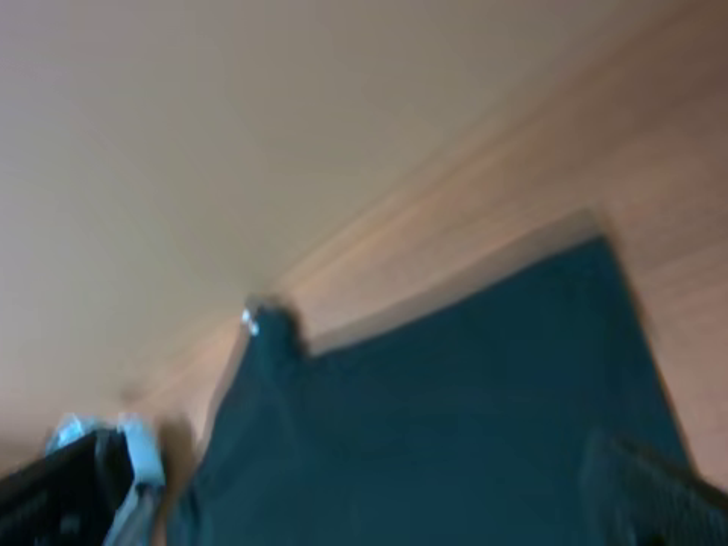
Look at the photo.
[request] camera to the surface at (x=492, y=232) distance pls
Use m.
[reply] 0.487
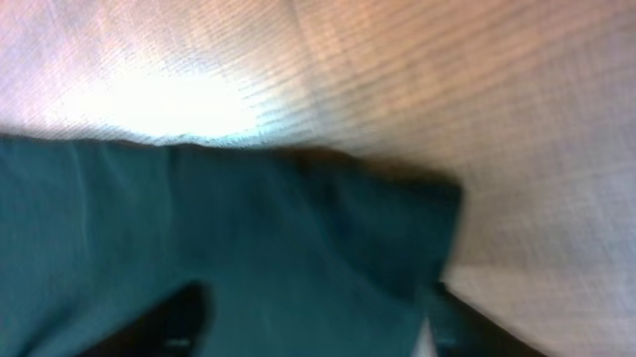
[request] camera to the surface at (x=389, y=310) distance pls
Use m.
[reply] 0.115
